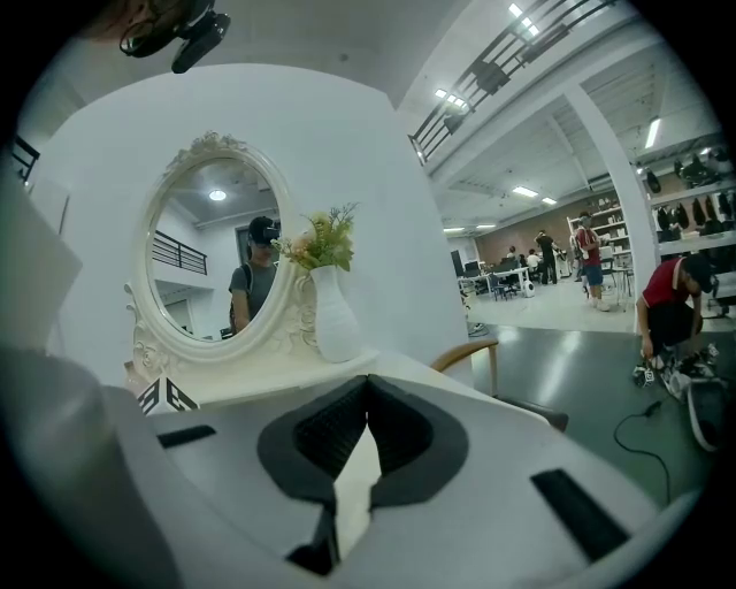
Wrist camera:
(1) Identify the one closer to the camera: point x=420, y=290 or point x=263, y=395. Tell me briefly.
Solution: Point x=263, y=395 is closer.
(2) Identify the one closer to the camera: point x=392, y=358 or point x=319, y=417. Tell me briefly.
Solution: Point x=319, y=417 is closer.
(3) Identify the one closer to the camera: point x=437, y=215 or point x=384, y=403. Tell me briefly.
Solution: Point x=384, y=403 is closer.
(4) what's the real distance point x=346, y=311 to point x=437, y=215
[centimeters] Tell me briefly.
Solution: That's roughly 56.0cm.
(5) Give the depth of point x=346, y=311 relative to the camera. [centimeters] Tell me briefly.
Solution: Somewhere near 35.7cm.
